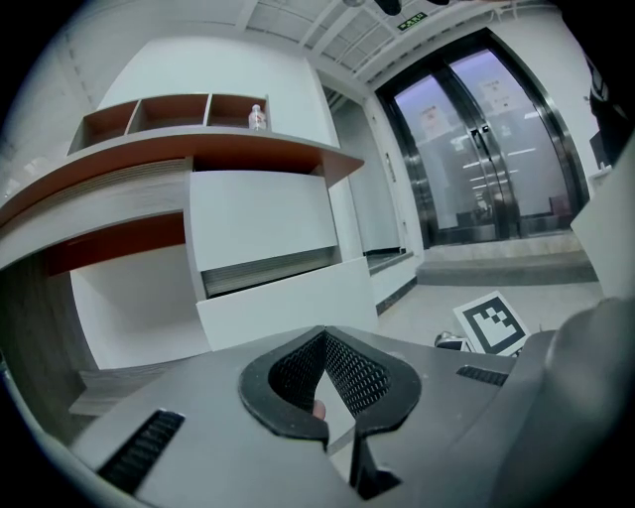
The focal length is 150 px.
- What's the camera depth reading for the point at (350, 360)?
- Roughly 0.074 m from the viewpoint.
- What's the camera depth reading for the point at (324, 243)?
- Roughly 0.229 m from the viewpoint.
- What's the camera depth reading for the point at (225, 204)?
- Roughly 0.157 m from the viewpoint.
